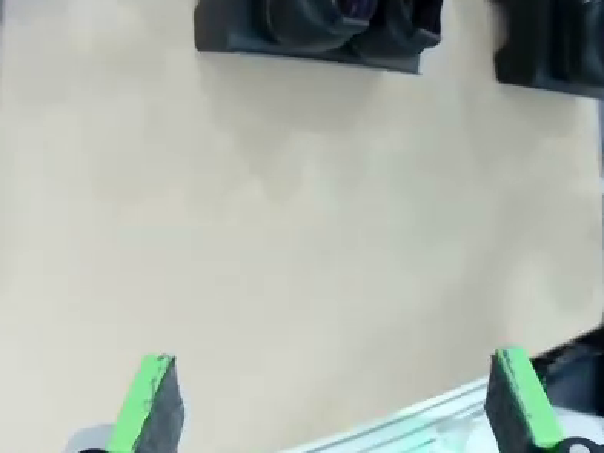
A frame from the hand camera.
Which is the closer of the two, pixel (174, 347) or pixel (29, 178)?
pixel (29, 178)
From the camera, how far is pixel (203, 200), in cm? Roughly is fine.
49 cm
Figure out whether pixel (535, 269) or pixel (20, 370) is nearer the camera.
pixel (20, 370)
